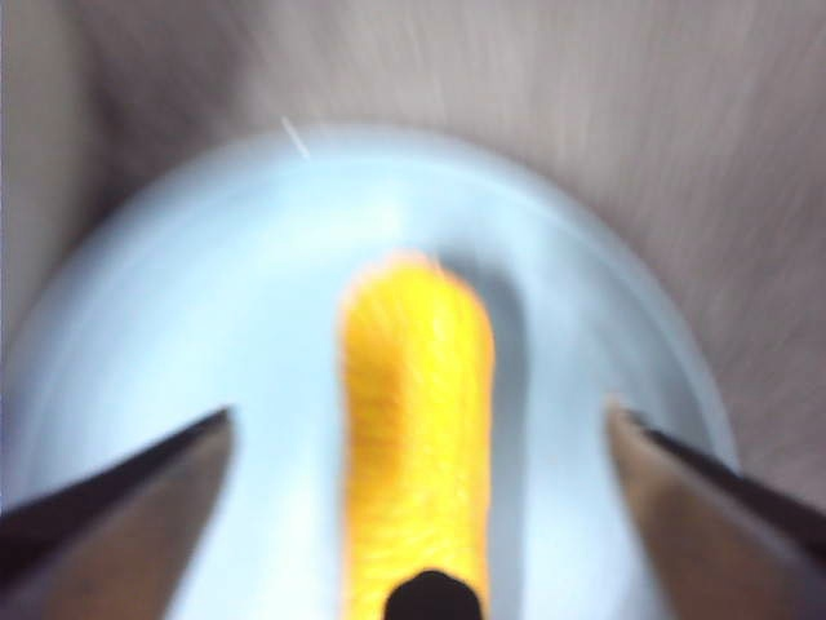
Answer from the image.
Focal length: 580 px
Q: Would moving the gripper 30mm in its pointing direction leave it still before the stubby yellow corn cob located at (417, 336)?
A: no
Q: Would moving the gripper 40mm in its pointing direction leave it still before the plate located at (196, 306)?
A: yes
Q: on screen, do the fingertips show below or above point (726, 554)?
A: The fingertips appear above point (726, 554) in the picture.
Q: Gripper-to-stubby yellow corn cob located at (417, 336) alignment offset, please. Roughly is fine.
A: 1mm left and 14mm up in the gripper frame.
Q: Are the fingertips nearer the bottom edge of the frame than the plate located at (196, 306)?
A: Yes.
